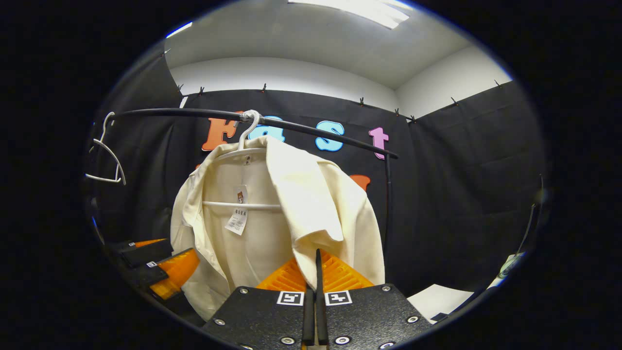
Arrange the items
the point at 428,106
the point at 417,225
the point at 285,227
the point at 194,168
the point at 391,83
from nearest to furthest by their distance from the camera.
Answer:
the point at 285,227
the point at 194,168
the point at 417,225
the point at 428,106
the point at 391,83

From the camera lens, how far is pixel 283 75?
55.73 inches

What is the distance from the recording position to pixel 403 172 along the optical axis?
114.7 centimetres

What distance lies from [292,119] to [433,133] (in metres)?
1.287

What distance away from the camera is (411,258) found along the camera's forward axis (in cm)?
94.4

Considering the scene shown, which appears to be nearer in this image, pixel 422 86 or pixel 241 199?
pixel 241 199

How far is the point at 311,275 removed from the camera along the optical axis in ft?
0.306

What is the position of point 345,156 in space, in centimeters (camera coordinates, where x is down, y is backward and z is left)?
(-17.3, -104.3, -23.2)

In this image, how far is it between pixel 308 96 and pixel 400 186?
43.66 inches

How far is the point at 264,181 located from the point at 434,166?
55.76 inches

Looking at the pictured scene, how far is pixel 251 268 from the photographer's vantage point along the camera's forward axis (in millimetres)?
194

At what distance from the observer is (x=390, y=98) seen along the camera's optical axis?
6.182 feet

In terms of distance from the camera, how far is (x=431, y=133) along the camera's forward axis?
3.567ft

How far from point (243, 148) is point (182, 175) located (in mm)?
899

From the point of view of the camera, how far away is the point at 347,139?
38.7 centimetres

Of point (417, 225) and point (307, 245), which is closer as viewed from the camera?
point (307, 245)

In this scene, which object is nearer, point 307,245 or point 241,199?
point 307,245

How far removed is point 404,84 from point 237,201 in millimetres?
2839

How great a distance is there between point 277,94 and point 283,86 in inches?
22.19

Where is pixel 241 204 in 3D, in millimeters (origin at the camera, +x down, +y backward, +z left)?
(48, -229, 113)

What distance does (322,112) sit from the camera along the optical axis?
3.551 ft

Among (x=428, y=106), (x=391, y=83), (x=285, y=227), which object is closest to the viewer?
(x=285, y=227)

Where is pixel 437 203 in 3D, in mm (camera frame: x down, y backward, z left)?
(230, -952, -1038)
